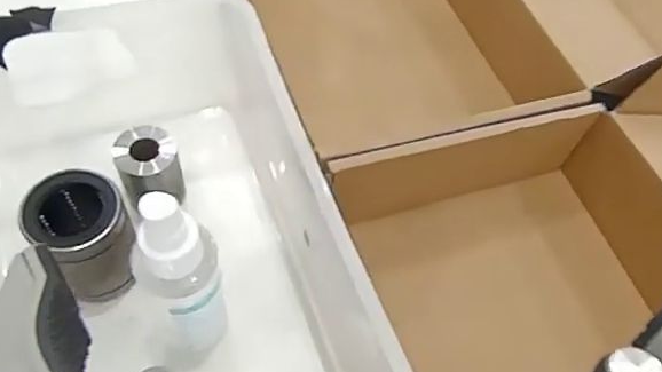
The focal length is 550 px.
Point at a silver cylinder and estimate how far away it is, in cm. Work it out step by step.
Pixel: (144, 156)
Edges: (118, 172), (179, 159)
Size in pixels = sqrt((179 - 118)^2 + (172 - 159)^2) = 62 px
True size ≈ 3.5 cm
Depth = focal length * true size / size in pixels = 550 * 3.5 / 62 = 31.0 cm
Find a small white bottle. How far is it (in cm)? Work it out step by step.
Pixel: (175, 256)
Edges: (137, 280), (218, 267)
Size in pixels = sqrt((218 - 137)^2 + (280 - 267)^2) = 82 px
True size ≈ 3.6 cm
Depth = focal length * true size / size in pixels = 550 * 3.6 / 82 = 24.1 cm
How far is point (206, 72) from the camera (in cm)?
38.3
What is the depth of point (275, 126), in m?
0.326
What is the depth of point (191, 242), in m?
0.235
